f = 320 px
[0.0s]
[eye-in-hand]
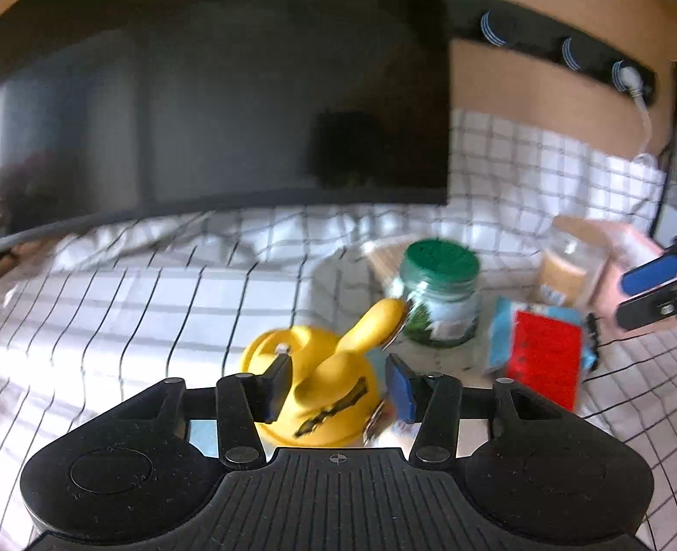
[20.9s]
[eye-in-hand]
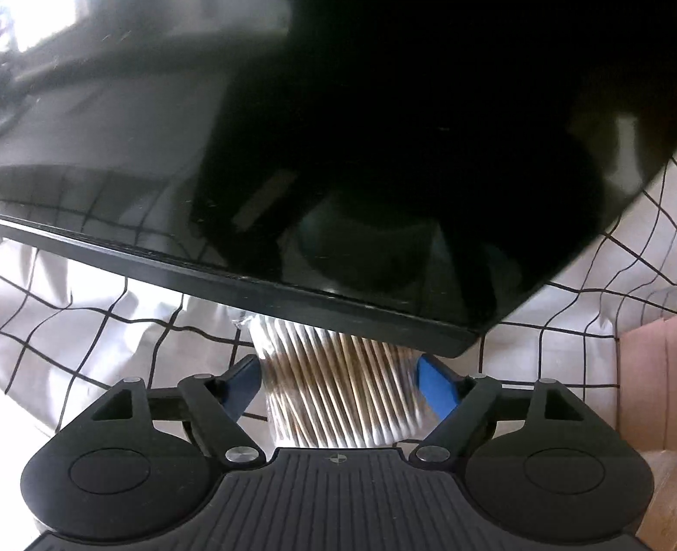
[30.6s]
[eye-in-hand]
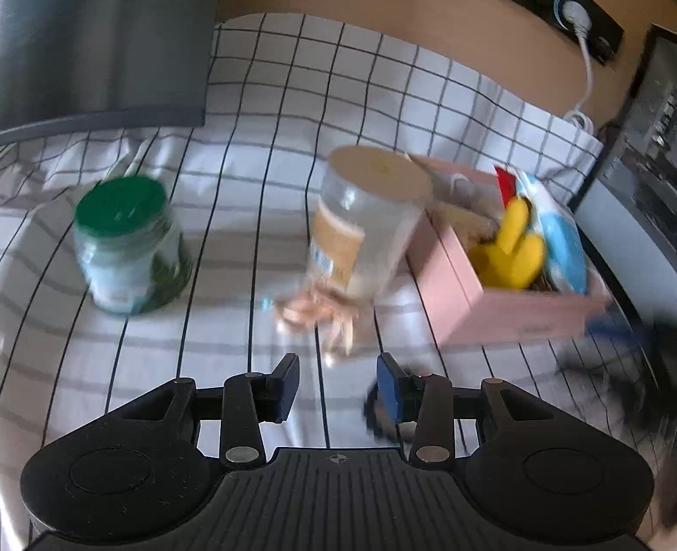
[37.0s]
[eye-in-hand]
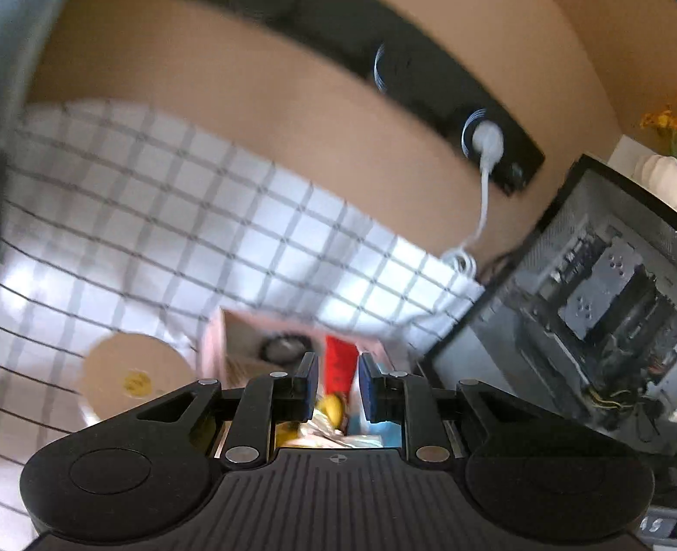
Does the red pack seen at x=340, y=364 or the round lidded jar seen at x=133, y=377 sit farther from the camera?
the red pack

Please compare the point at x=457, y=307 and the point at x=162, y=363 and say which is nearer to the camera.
the point at x=162, y=363

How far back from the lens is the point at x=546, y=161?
15 in

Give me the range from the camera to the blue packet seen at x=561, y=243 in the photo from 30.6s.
9 in

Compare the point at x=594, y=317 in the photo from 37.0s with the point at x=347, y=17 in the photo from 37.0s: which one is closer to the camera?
the point at x=347, y=17 in the photo from 37.0s

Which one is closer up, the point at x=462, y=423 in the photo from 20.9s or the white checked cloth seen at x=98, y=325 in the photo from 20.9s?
the point at x=462, y=423 in the photo from 20.9s

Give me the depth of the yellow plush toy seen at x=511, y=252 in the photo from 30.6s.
10 in

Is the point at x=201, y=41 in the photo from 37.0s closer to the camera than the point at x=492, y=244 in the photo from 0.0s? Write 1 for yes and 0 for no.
1

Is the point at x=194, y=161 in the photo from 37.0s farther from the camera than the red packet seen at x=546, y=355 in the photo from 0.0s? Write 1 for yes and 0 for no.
1

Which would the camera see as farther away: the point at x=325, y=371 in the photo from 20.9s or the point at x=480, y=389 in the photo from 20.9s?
the point at x=325, y=371 in the photo from 20.9s

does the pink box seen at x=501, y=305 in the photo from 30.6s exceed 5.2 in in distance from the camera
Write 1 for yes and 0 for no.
1

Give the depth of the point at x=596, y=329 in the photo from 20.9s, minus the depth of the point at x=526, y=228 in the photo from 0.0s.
-9 in

